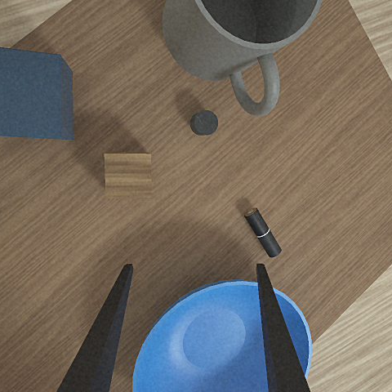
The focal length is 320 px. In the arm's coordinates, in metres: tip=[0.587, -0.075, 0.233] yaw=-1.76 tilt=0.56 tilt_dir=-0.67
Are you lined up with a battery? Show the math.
Battery: at (262, 232)
Where the gripper would land: (160, 204)
Offset right in the image ≈ 0.091 m
Offset up in the image ≈ -0.029 m
Image right, in the arm's axes = (cos(yaw), sin(yaw)) = (cos(-1.76), sin(-1.76)) = (-0.188, -0.982)
Image up, in the arm's axes = (-sin(yaw), cos(yaw)) = (0.982, -0.188)
Move = offset right · image right + offset up · image up = 0.091 · (-0.188, -0.982) + (-0.029) · (0.982, -0.188) = (-0.046, -0.084) m
Target = tip + move = (0.587, -0.075) + (-0.046, -0.084) = (0.541, -0.159) m
Distance to move = √((-0.046)² + (-0.084)²) = 0.096 m
Lined up (within 0.02 m)? 0.096 ≥ 0.02, so no
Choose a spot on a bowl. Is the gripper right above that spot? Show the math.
Bowl: at (215, 341)
Where the gripper would land: (160, 204)
Offset right in the image ≈ 0.047 m
Offset up in the image ≈ -0.140 m
Image right, in the arm's axes = (cos(yaw), sin(yaw)) = (cos(-1.76), sin(-1.76)) = (-0.188, -0.982)
Image up, in the arm's axes = (-sin(yaw), cos(yaw)) = (0.982, -0.188)
Move = offset right · image right + offset up · image up = 0.047 · (-0.188, -0.982) + (-0.140) · (0.982, -0.188) = (-0.146, -0.020) m
Target = tip + move = (0.587, -0.075) + (-0.146, -0.020) = (0.441, -0.095) m
Distance to move = √((-0.146)² + (-0.020)²) = 0.147 m
Lined up (within 0.02 m)? 0.147 ≥ 0.02, so no
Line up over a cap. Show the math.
Cap: at (204, 122)
Where the gripper would land: (160, 204)
Offset right in the image ≈ 0.037 m
Offset up in the image ≈ 0.069 m
Image right, in the arm's axes = (cos(yaw), sin(yaw)) = (cos(-1.76), sin(-1.76)) = (-0.188, -0.982)
Image up, in the arm's axes = (-sin(yaw), cos(yaw)) = (0.982, -0.188)
Move = offset right · image right + offset up · image up = 0.037 · (-0.188, -0.982) + 0.069 · (0.982, -0.188) = (0.061, -0.049) m
Target = tip + move = (0.587, -0.075) + (0.061, -0.049) = (0.648, -0.124) m
Distance to move = √(0.061² + (-0.049)²) = 0.078 m
Lined up already (within 0.02 m)? 0.078 ≥ 0.02, so no
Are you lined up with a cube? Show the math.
Cube: at (127, 175)
Where the gripper would land: (160, 204)
Offset right in the image ≈ -0.026 m
Offset up in the image ≈ 0.031 m
Image right, in the arm's axes = (cos(yaw), sin(yaw)) = (cos(-1.76), sin(-1.76)) = (-0.188, -0.982)
Image up, in the arm's axes = (-sin(yaw), cos(yaw)) = (0.982, -0.188)
Move = offset right · image right + offset up · image up = -0.026 · (-0.188, -0.982) + 0.031 · (0.982, -0.188) = (0.035, 0.020) m
Target = tip + move = (0.587, -0.075) + (0.035, 0.020) = (0.622, -0.055) m
Distance to move = √(0.035² + 0.020²) = 0.040 m
Lined up (within 0.02 m)? 0.040 ≥ 0.02, so no
